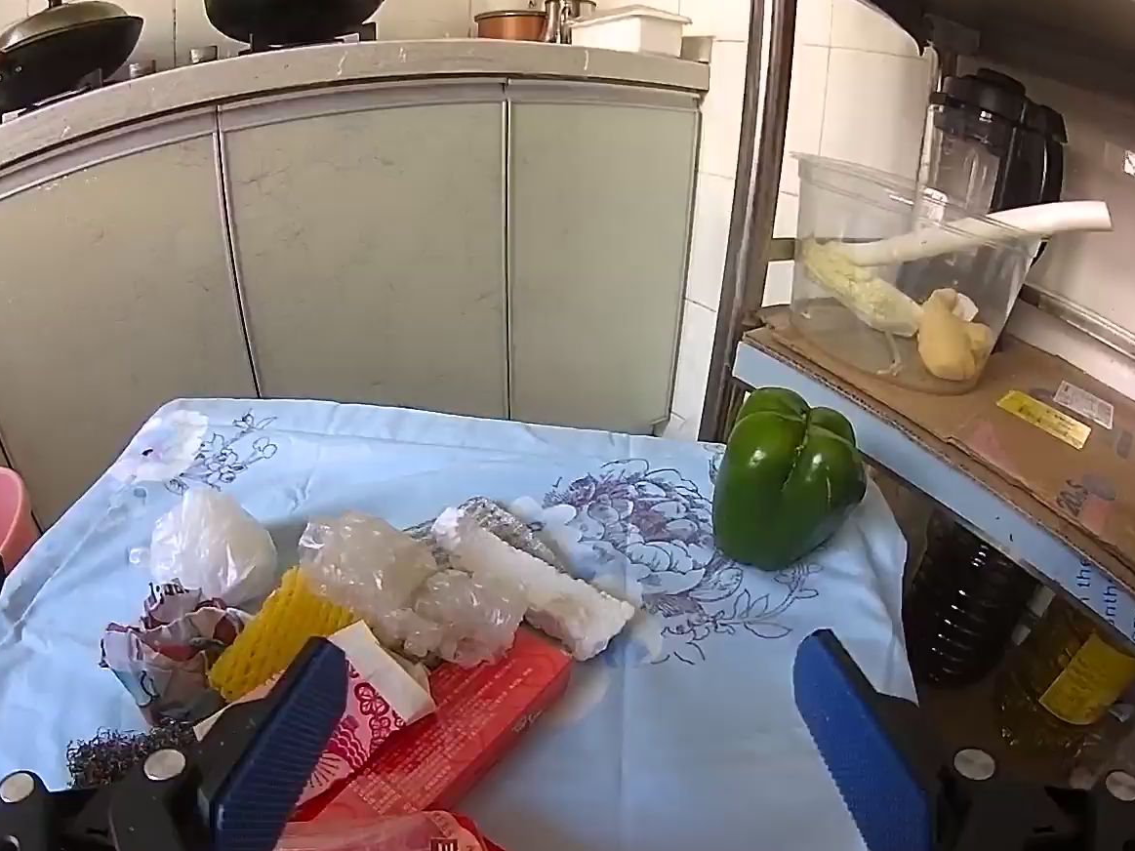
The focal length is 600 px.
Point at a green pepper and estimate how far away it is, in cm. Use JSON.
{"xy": [792, 477], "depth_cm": 27.1}
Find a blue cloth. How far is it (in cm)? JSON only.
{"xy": [673, 817], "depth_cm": 19.8}
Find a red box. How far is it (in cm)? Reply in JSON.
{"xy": [440, 755], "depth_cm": 19.4}
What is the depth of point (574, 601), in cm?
26.5
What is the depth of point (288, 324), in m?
0.722
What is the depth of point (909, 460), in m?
0.390
